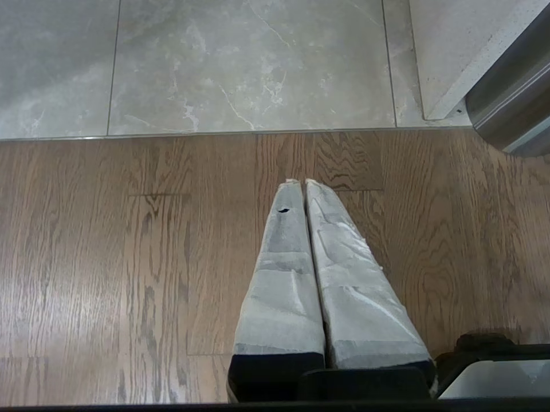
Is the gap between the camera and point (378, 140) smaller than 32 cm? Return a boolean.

False

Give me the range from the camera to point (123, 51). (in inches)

It's 33.0 in away.

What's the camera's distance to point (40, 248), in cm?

Somewhere near 72.4 cm.

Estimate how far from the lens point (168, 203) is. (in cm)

74.8 cm, roughly.

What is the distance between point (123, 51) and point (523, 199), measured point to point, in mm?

The distance is about 913 mm.

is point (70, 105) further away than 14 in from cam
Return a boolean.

True

